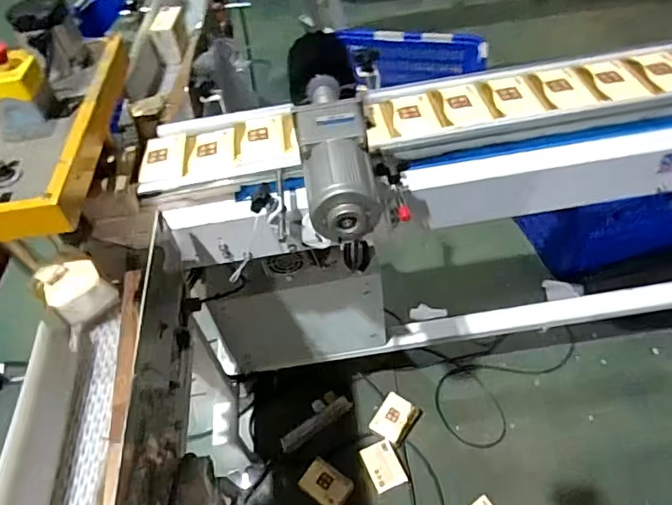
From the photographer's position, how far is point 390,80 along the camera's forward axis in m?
2.14

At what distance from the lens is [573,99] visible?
82.8cm

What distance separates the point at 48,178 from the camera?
2.161ft

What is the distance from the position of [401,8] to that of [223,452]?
2157mm

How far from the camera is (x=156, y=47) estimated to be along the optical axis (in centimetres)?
111.5

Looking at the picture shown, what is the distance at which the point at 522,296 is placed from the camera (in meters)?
1.75

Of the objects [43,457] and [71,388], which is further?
[71,388]

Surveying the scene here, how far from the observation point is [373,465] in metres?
1.34

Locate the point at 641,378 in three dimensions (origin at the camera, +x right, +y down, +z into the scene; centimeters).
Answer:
(90.1, 37.0, 151.0)

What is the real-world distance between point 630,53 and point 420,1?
75.24 inches

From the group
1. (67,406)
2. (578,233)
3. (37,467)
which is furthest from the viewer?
(578,233)

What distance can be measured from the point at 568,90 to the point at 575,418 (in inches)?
38.51

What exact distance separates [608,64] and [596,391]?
1002 millimetres

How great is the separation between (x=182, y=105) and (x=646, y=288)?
1476 mm

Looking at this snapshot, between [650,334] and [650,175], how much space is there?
915mm

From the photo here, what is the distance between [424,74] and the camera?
212.3 centimetres

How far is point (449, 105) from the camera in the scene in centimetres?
85.5

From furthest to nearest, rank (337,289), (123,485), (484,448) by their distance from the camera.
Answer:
(484,448)
(337,289)
(123,485)

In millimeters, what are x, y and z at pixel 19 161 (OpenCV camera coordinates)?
(-417, -120, 676)

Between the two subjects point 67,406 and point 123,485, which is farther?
point 67,406

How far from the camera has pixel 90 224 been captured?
2.703 feet

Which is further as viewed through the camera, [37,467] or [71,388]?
[71,388]

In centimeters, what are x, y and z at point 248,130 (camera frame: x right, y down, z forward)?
(-14.7, -20.6, 86.1)
